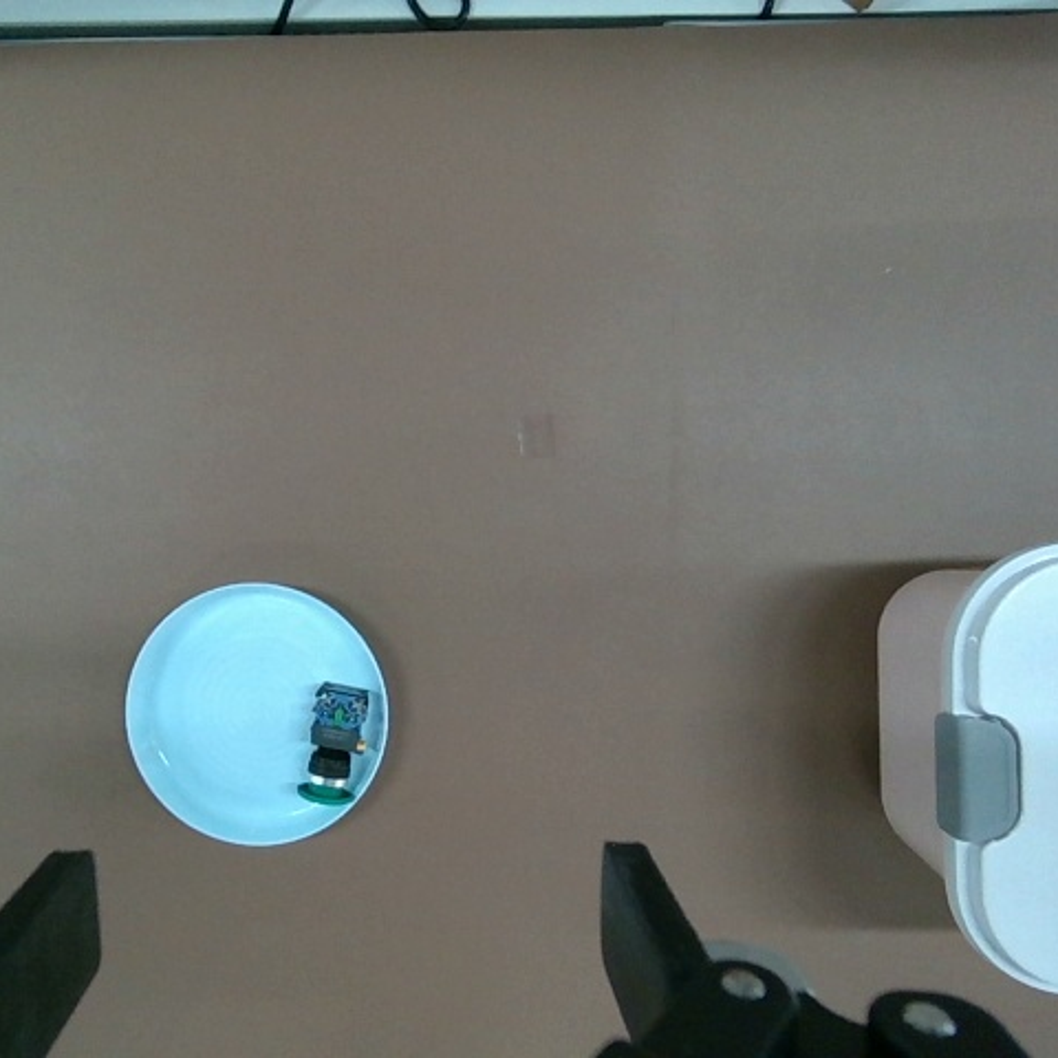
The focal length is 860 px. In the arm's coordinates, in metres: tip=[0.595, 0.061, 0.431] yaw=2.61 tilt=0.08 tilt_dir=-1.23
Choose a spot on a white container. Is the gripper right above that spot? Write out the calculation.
White container: at (997, 651)
Where the gripper would land: (431, 601)
Gap right in the picture ≈ 0.298 m
Gap up in the picture ≈ -0.012 m
Picture right, in the arm's axes = (cos(yaw), sin(yaw)) = (cos(2.61), sin(2.61)) = (-0.862, 0.507)
Picture up, in the arm's axes = (-sin(yaw), cos(yaw)) = (-0.507, -0.862)
Move = gap right * picture right + gap up * picture up = 0.298 * (-0.862, 0.507) + (-0.012) * (-0.507, -0.862) = (-0.251, 0.161) m
Goal = tip + move = (0.595, 0.061) + (-0.251, 0.161) = (0.344, 0.222) m
Length of the move = sqrt((-0.251)^2 + 0.161^2) = 0.298 m
Lined up (within 0.02 m)? 0.298 >= 0.02, so no
